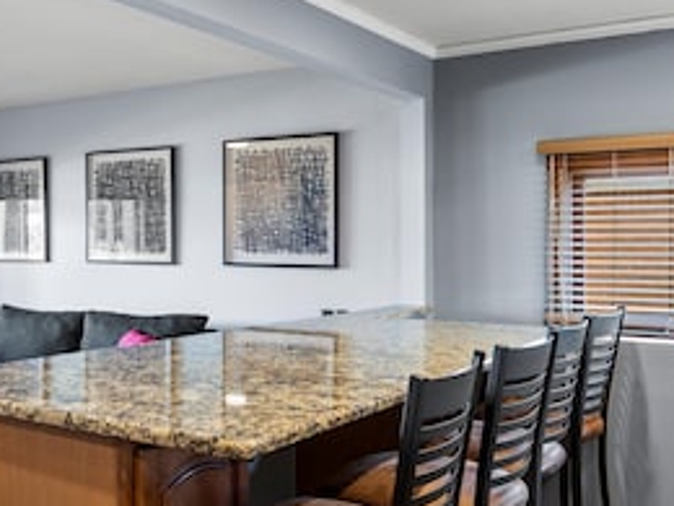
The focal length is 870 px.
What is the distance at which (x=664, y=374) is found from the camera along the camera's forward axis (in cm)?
336

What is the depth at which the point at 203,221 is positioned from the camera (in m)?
5.50

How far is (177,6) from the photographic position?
9.08 ft

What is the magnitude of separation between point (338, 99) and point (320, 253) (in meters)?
0.89

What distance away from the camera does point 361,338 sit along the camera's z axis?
305cm

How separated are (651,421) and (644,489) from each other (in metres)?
0.24

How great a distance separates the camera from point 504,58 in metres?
4.71

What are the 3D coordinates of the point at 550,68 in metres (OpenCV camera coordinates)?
(1.03, -0.92, 4.61)

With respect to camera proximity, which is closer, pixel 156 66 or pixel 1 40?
pixel 1 40

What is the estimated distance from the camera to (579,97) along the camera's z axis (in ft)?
15.0

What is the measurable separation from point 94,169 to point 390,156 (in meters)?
2.21

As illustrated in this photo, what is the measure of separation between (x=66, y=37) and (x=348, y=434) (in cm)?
250

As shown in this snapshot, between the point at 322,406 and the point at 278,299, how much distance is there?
3.49 meters

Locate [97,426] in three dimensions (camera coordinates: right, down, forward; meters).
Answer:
(-0.46, 0.33, 1.61)

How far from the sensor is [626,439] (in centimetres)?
340

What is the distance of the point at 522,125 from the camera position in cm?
467

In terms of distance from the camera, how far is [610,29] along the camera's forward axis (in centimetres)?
444

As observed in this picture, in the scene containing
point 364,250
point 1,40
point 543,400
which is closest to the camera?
point 543,400

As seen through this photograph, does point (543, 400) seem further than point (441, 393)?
Yes

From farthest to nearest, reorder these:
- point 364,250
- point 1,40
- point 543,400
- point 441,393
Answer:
point 364,250 → point 1,40 → point 543,400 → point 441,393

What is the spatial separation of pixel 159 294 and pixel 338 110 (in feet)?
5.67

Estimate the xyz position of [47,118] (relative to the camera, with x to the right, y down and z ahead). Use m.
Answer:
(-2.16, -1.01, 6.19)
